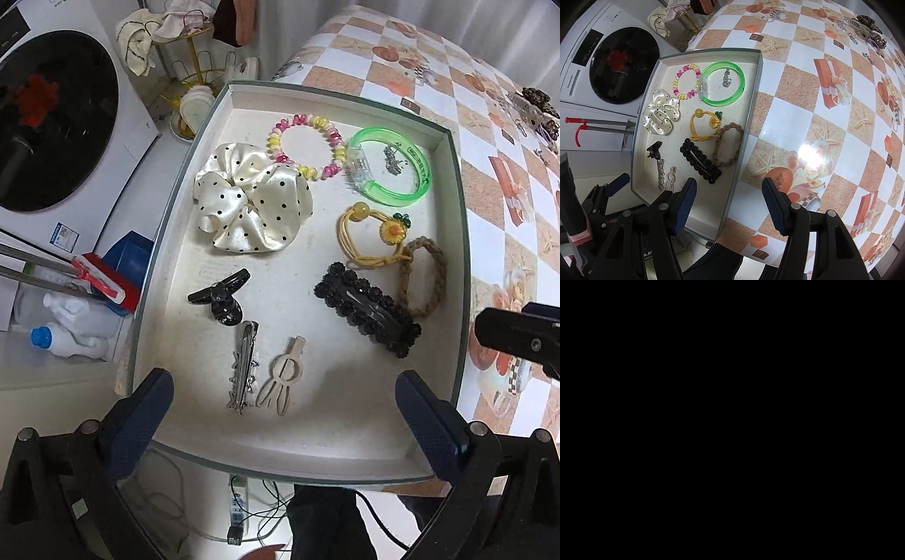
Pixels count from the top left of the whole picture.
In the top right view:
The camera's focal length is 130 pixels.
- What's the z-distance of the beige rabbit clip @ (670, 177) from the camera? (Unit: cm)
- The beige rabbit clip @ (670, 177) sits 22.2 cm from the camera.
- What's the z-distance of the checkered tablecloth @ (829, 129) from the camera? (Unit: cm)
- The checkered tablecloth @ (829, 129) lies at roughly 15.1 cm from the camera.
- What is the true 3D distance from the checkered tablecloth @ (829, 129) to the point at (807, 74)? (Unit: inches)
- Straight-line distance, the checkered tablecloth @ (829, 129) to the point at (807, 74): 3.7 in.
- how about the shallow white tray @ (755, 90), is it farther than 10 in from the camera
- no
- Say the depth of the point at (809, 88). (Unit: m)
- In camera coordinates, the point at (809, 88) has a depth of 0.161 m.
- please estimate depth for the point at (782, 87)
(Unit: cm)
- The distance from the camera to the point at (782, 87) is 17.4 cm.
